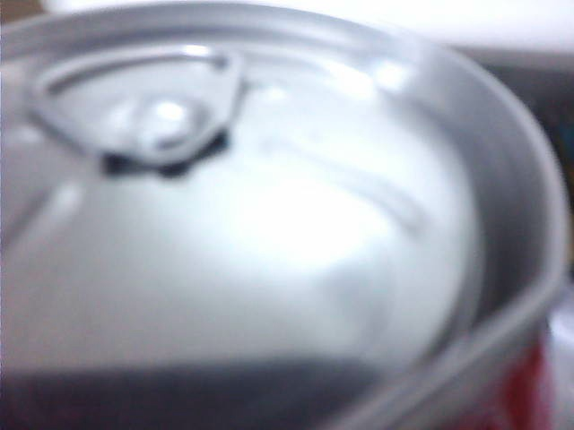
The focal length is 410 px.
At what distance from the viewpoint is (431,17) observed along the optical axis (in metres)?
0.68

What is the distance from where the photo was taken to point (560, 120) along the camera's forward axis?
1.731ft

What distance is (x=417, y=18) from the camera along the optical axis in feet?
2.26

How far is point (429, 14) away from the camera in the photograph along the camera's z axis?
0.69 m
